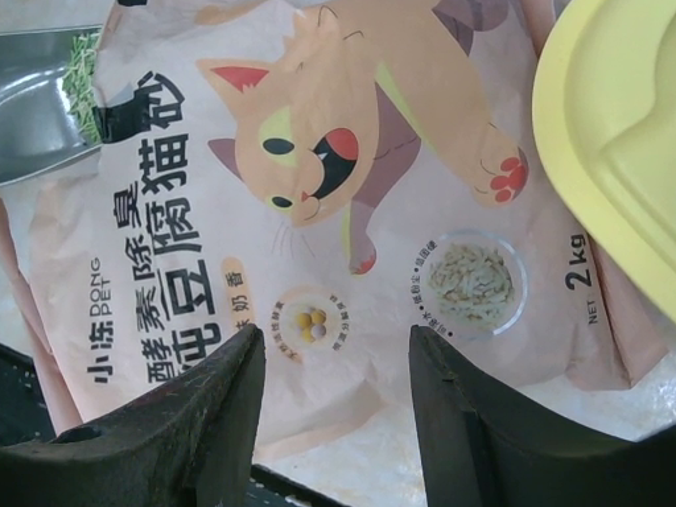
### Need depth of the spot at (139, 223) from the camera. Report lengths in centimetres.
About 24.6 centimetres from the camera.

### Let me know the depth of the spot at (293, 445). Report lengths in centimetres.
I'd say 24.9 centimetres.

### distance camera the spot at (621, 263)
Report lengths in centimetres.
Somewhere near 18.6 centimetres.

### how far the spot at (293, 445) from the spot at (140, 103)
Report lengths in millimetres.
178 millimetres or so.

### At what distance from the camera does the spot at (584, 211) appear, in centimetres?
19.1 centimetres.

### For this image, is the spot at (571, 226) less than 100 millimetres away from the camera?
no

